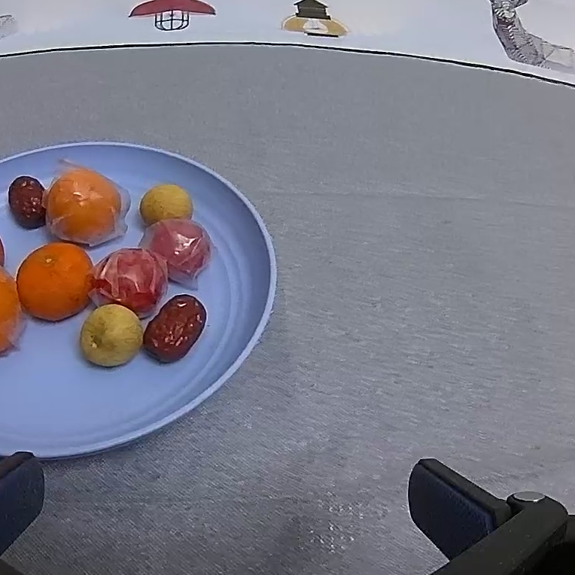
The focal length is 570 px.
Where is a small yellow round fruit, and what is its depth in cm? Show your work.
Pixel: (162, 202)
Edges: (139, 206), (190, 199)
Apparent size = √((190 − 139)² + (206 − 199)²) = 51 px
Real size ≈ 2.7 cm
Depth = focal length × real size ÷ apparent size = 570 × 2.7 ÷ 51 = 30.2 cm
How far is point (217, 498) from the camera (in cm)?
21.2
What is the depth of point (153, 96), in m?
0.40
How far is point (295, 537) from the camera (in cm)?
20.2
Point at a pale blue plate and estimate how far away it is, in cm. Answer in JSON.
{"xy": [37, 400], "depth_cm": 23.3}
